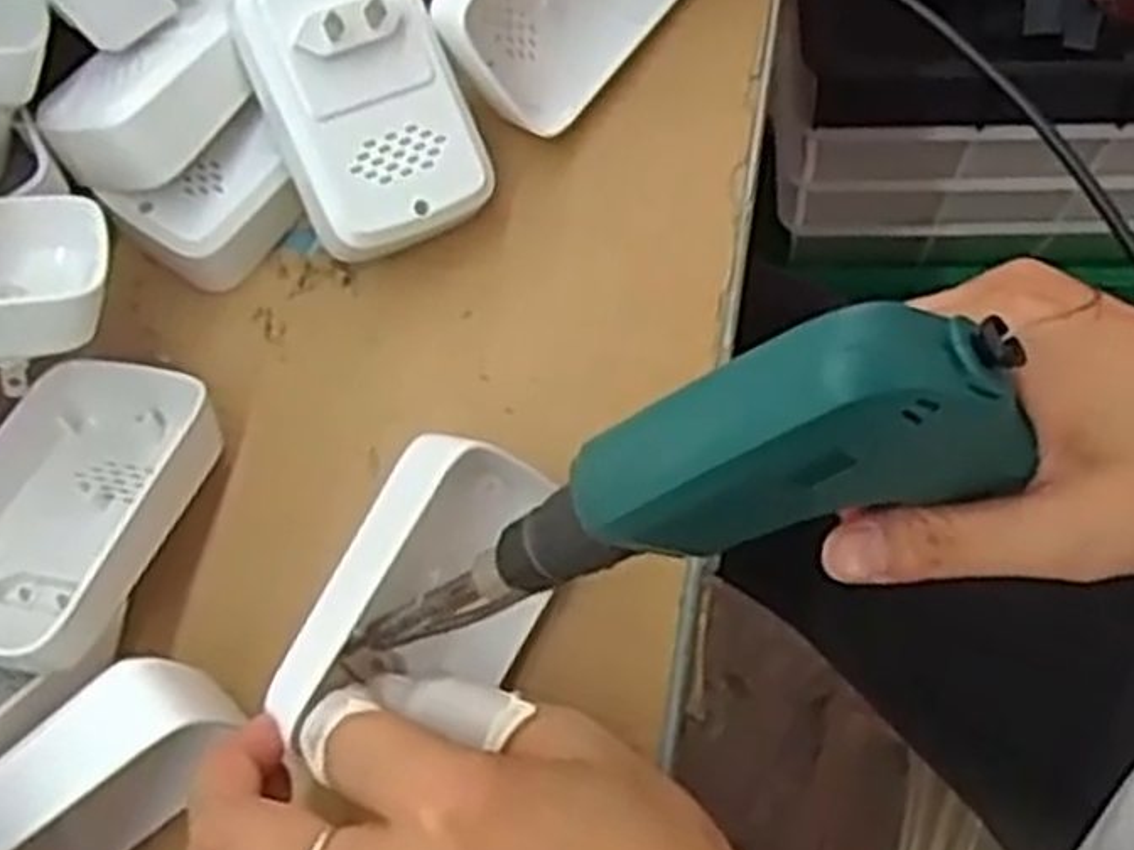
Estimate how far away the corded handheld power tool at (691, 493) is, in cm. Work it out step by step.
Opposite edges: (353, 638), (1039, 458)
True size parallel to the image plane ~ 16.8 cm
Apparent size = sqrt((1039 - 353)**2 + (638 - 458)**2) = 709 px
Focal length ~ 1270 px
Depth = focal length * true size / apparent size = 1270 * 16.8 / 709 = 30.1 cm
